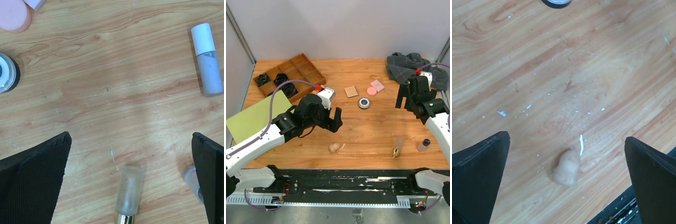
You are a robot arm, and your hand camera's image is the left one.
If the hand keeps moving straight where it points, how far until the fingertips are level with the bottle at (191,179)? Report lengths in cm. 4.3 cm
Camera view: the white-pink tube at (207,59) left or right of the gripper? right
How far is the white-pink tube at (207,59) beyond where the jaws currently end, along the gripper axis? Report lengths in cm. 18.7 cm
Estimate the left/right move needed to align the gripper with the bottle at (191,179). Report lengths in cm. 9.0 cm to the right
